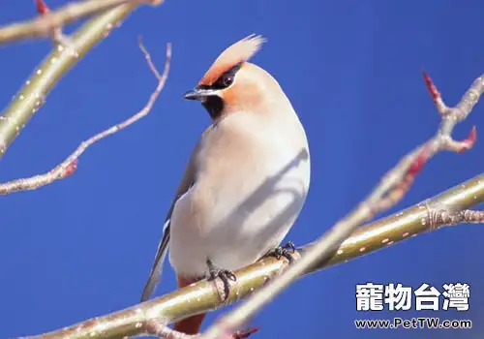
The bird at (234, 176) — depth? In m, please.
approximately 0.594 metres
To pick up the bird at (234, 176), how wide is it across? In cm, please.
approximately 5.8 centimetres
